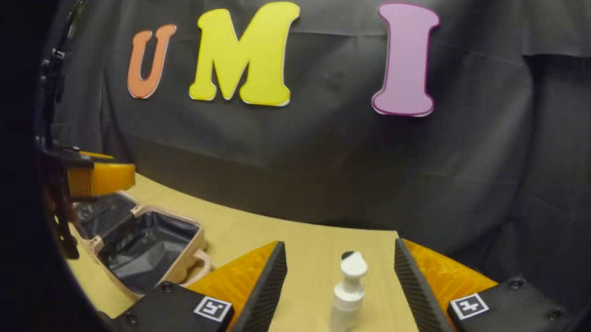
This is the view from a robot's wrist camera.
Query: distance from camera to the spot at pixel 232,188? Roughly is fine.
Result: The depth is 0.84 meters.
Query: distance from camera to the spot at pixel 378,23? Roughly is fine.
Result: The depth is 0.58 meters.
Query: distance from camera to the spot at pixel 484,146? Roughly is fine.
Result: The depth is 0.63 meters.
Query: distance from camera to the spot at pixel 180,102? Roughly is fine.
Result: The depth is 0.81 meters.
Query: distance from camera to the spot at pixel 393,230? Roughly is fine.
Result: The depth is 0.76 meters.
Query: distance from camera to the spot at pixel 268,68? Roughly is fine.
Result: The depth is 0.69 meters.
